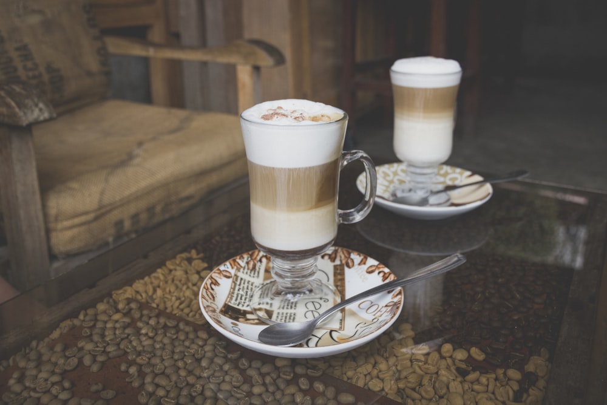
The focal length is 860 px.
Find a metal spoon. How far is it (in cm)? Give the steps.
Pixel: (309, 326)
Edge pixels: (264, 342), (464, 257)
Span in the image = √((464 − 264)² + (342 − 257)²) = 217 px
Physical span ≈ 15.2 cm
Depth = focal length × physical span ÷ span in the image = 860 × 15.2 ÷ 217 = 60.2 cm
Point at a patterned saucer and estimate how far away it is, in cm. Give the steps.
Pixel: (332, 332)
Edge pixels: (199, 301), (401, 305)
Span in the image = √((401 − 199)² + (305 − 301)²) = 202 px
Physical span ≈ 15.1 cm
Depth = focal length × physical span ÷ span in the image = 860 × 15.1 ÷ 202 = 64.3 cm
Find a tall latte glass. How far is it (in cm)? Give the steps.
Pixel: (297, 196)
Edge pixels: (293, 307), (300, 99)
Span in the image = √((300 − 293)² + (307 − 99)²) = 208 px
Physical span ≈ 15.2 cm
Depth = focal length × physical span ÷ span in the image = 860 × 15.2 ÷ 208 = 62.8 cm
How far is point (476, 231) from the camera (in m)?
0.788
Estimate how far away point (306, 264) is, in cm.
65.4
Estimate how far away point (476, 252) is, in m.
0.746
